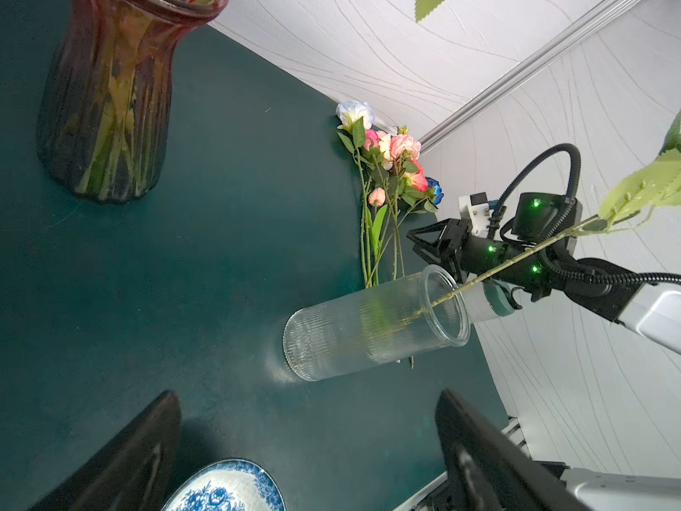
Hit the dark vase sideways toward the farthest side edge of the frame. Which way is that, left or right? Right.
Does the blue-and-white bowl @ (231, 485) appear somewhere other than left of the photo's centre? No.
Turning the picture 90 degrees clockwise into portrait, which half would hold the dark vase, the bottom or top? Top.
